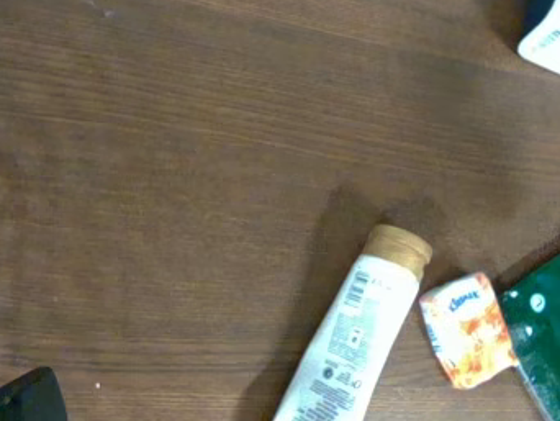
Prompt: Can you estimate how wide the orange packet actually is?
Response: 54 millimetres

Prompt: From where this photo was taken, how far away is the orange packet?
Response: 395 millimetres

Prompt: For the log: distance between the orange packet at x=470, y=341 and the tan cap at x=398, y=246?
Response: 96 millimetres

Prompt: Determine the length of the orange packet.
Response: 76 millimetres

